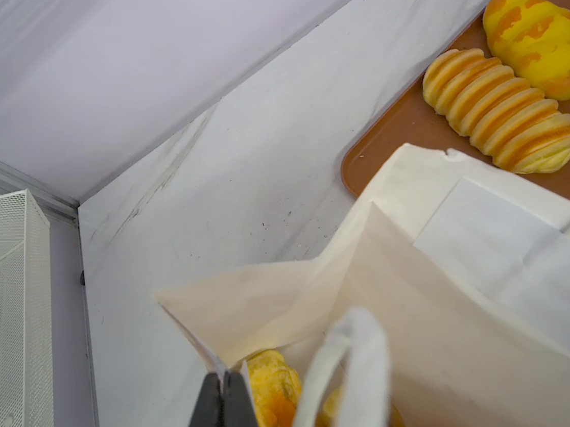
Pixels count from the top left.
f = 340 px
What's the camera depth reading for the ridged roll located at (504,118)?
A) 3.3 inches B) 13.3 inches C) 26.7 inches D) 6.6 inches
B) 13.3 inches
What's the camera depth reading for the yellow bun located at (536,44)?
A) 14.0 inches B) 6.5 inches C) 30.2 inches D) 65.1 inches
A) 14.0 inches
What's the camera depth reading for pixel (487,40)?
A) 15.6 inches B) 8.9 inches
A) 15.6 inches
